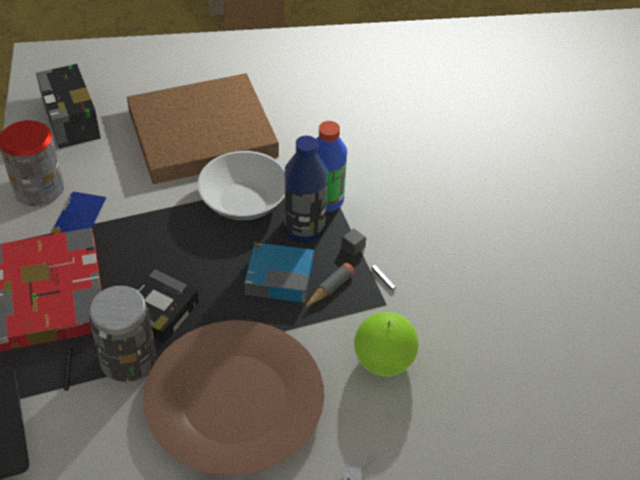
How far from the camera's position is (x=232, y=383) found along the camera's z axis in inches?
48.08

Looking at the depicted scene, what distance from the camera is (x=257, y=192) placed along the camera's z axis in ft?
4.736

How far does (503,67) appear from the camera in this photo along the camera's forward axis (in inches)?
65.51

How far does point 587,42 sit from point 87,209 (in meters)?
0.925

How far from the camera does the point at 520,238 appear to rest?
55.27 inches

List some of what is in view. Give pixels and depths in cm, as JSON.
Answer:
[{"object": "box", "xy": [279, 272], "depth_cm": 131.3}]

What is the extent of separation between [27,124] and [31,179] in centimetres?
7.9

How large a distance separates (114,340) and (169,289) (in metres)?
0.156

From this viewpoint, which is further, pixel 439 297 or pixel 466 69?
pixel 466 69

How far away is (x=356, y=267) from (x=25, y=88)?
65.4 centimetres

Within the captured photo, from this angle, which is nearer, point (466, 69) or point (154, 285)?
point (154, 285)

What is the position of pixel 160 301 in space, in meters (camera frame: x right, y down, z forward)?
(-0.211, 0.081, 1.275)

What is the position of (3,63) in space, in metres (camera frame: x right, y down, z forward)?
(-1.005, -0.560, 3.059)

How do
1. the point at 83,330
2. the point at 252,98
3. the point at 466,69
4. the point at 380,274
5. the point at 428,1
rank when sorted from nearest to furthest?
the point at 83,330 → the point at 380,274 → the point at 252,98 → the point at 466,69 → the point at 428,1

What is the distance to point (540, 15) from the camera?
1767 mm

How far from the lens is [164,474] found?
3.743 feet

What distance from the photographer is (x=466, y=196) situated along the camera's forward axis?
1457 millimetres

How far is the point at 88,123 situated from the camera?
4.874ft
